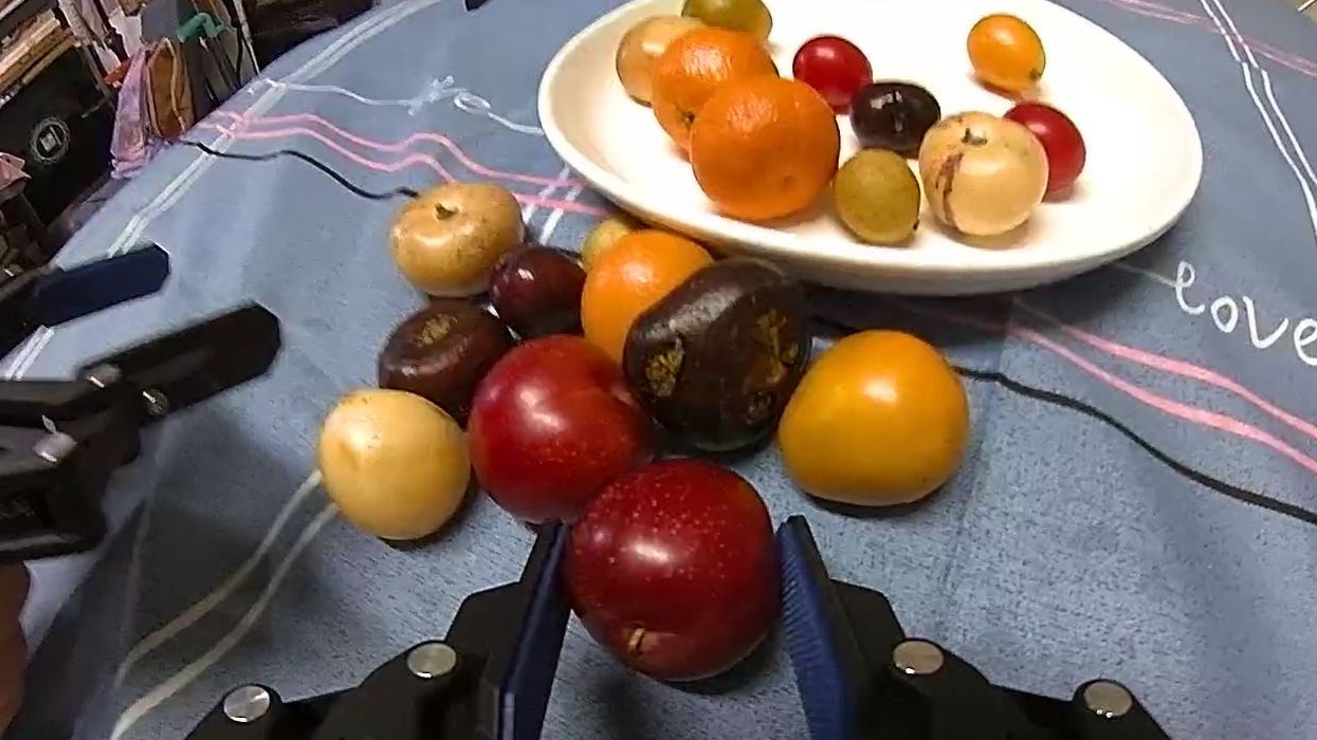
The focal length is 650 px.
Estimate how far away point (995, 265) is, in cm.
13.6
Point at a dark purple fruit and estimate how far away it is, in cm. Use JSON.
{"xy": [717, 357], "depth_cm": 13.3}
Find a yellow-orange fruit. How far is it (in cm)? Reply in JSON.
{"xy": [872, 418], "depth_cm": 12.4}
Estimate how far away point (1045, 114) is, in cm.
17.8
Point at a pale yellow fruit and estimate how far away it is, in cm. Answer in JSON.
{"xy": [391, 463], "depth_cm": 13.7}
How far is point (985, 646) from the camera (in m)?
0.116
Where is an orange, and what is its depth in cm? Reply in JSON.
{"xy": [635, 289], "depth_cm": 15.4}
